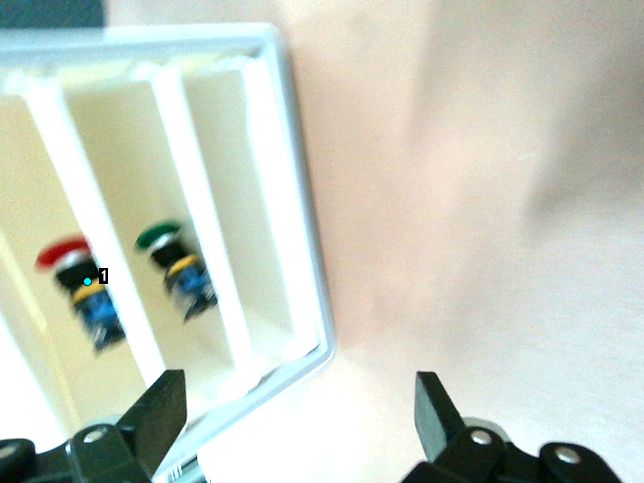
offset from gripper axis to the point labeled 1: 16 centimetres to the left; 3 centimetres up
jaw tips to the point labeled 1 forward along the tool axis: 11 centimetres
